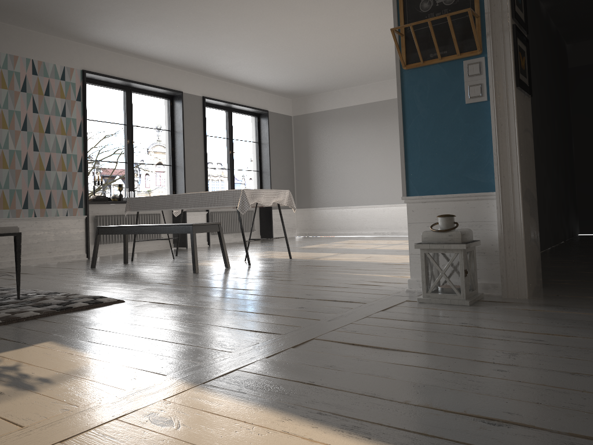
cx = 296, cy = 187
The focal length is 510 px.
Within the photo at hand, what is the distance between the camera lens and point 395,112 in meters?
9.80

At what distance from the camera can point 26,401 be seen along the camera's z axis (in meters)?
1.52

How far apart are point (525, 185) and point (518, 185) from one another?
11 cm

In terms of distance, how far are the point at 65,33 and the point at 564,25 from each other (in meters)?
6.86

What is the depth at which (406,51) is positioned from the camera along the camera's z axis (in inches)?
128

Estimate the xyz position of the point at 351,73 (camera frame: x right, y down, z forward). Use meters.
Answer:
(1.01, -2.07, 9.34)

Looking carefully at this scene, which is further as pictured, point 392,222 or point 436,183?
point 392,222

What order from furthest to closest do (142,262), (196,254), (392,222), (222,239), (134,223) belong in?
(392,222)
(134,223)
(142,262)
(222,239)
(196,254)

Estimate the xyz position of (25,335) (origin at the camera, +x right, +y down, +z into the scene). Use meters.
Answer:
(-1.27, 0.69, 2.40)

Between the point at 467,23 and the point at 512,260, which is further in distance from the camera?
the point at 467,23

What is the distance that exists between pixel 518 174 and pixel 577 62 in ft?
20.9

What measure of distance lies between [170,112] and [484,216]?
6687mm

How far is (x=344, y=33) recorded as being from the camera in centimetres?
718

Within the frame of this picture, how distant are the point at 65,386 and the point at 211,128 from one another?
5242 centimetres

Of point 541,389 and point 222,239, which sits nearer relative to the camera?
point 541,389

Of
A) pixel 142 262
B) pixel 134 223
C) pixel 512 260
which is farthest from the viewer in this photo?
pixel 134 223

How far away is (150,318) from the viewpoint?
268 centimetres

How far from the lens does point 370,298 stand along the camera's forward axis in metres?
3.01

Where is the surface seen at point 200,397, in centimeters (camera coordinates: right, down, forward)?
(-28, 61, 149)

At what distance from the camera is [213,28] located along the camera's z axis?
22.2 feet

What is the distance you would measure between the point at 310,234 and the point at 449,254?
320 inches

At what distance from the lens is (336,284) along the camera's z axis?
366 cm

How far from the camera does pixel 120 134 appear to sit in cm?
4390
